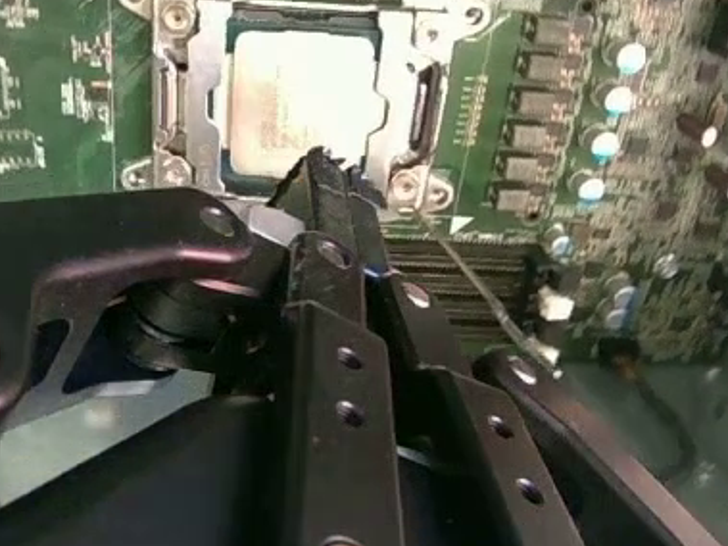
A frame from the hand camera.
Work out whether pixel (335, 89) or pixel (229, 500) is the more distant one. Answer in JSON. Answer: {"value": "pixel (335, 89)"}
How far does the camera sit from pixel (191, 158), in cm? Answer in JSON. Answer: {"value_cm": 21.9}
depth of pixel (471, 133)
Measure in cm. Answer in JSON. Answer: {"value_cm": 23.4}
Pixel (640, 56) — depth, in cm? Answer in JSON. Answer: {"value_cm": 21.9}
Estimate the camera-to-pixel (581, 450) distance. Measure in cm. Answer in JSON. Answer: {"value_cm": 10.8}
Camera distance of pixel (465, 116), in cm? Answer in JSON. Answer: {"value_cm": 23.0}
